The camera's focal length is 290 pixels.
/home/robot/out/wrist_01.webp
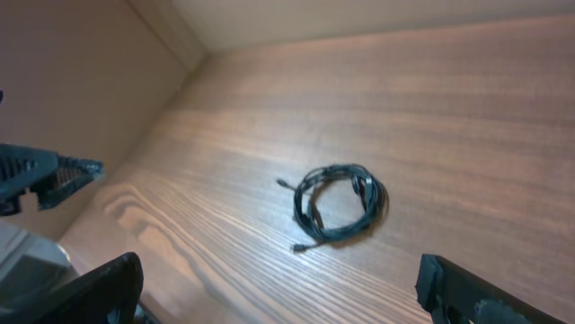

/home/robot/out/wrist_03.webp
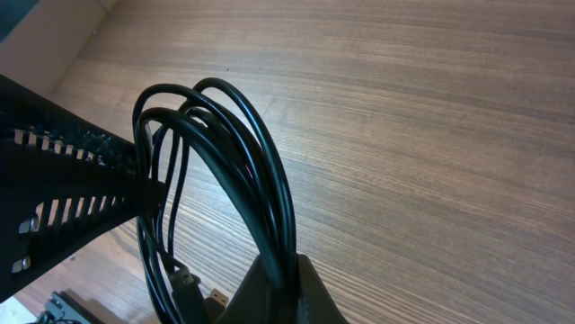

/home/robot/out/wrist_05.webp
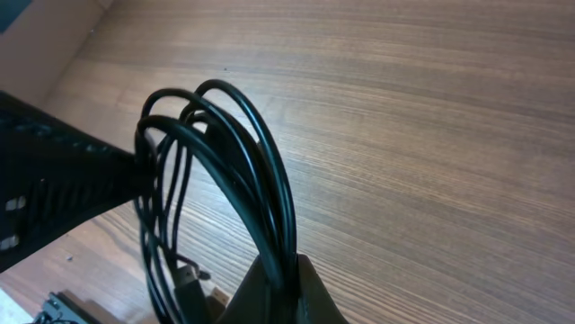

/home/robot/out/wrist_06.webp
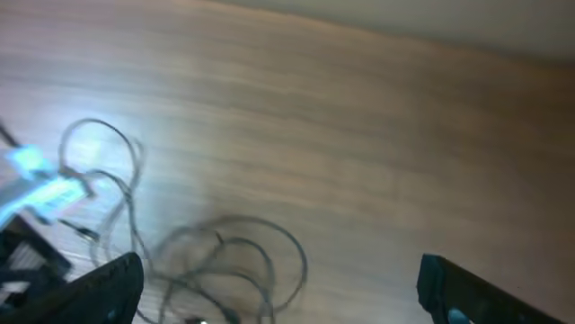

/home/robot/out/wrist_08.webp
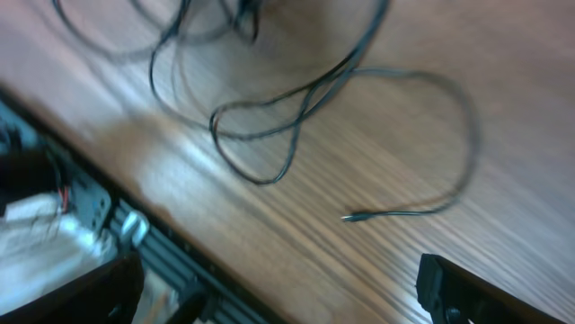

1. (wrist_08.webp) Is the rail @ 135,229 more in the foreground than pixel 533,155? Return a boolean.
False
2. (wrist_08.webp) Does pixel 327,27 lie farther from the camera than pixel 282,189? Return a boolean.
False
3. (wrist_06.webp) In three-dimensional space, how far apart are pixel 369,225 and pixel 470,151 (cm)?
24.6 centimetres
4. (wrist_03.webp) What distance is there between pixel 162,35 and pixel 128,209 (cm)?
68.7 centimetres
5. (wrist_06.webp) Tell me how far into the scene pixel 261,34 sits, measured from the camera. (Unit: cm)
58.7 centimetres
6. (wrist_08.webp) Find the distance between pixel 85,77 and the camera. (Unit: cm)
34.4 centimetres
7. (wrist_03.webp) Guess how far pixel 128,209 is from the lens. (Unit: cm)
14.7 centimetres
